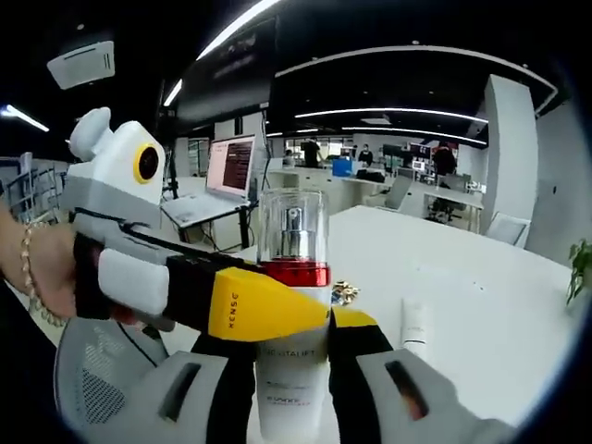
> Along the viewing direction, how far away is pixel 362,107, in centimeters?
Somewhere near 423.1 centimeters.
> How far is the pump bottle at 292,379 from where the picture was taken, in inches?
About 2.9 inches.
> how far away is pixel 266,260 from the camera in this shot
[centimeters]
That's 9.7 centimeters.
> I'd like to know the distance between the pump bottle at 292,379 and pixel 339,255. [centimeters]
The distance is about 53.9 centimeters.
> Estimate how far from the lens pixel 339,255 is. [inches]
The camera is 23.3 inches from pixel 339,255.
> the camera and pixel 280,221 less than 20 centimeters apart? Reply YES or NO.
YES
